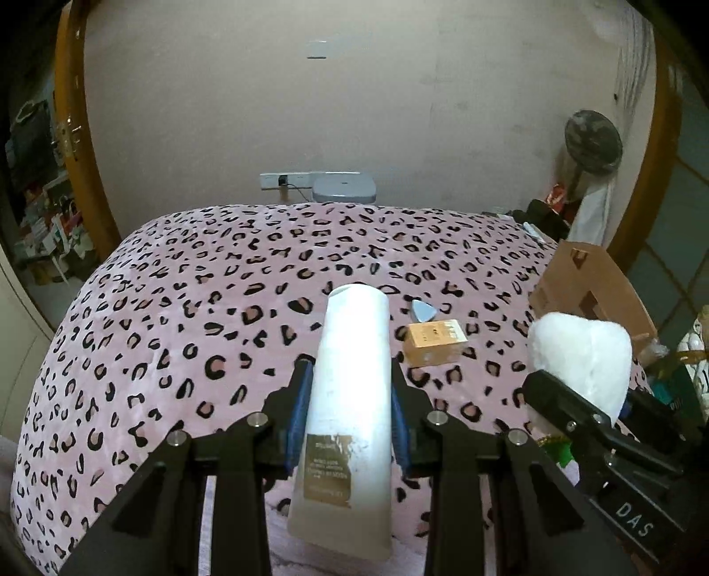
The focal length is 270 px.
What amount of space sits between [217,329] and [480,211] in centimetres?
149.5

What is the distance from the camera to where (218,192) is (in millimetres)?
1291

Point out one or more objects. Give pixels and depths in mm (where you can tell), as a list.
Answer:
- small tan box (437, 343): 351 mm
- pink leopard-print blanket (177, 310): 406 mm
- plush toy (584, 354)
- tall white bottle (354, 346): 98 mm

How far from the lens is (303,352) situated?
0.375m

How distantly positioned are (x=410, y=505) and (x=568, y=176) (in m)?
1.657

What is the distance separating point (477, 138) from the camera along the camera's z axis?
1.097 metres

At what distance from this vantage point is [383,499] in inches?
2.68

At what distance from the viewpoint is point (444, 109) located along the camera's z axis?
1.012 meters

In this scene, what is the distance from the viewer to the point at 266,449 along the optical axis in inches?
2.73

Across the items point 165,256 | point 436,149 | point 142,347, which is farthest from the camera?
point 436,149

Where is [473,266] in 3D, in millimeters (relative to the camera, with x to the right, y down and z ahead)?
(275, -68, 551)

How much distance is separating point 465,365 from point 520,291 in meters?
0.255

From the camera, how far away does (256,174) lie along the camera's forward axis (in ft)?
4.072

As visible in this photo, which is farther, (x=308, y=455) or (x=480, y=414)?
(x=480, y=414)

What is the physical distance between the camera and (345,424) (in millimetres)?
82

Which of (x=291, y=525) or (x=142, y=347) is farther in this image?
(x=142, y=347)

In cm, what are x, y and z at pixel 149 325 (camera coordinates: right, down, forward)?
(-34.0, 4.9, 37.7)

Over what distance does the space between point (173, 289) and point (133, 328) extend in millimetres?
112
